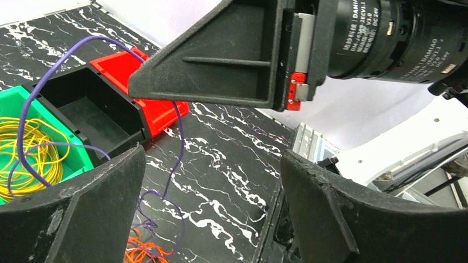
For someone standing behind the camera and looking the same way, is the black plastic bin at 94,109 to their right or left?
=> Left
From the viewpoint of someone looking out from the camera, is the black plastic bin at 94,109 on their left or right?
=> Left
